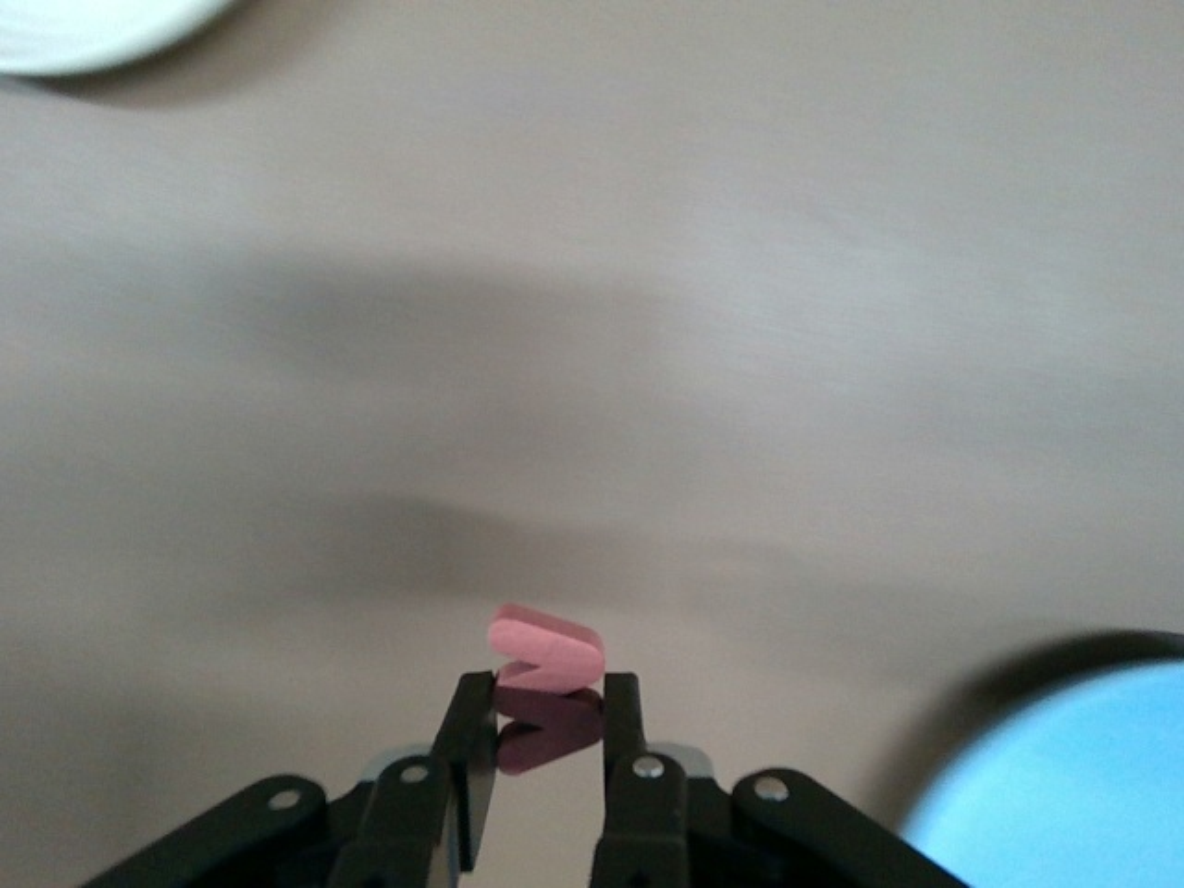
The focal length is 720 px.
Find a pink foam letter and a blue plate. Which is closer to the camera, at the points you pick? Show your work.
Pink foam letter: pixel (546, 652), depth ≈ 14.1 cm
Blue plate: pixel (1062, 785), depth ≈ 26.0 cm
Compare the depths: 14.1 < 26.0
Closer to the camera: pink foam letter
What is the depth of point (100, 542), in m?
0.257
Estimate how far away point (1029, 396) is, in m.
0.239
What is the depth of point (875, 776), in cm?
26.7
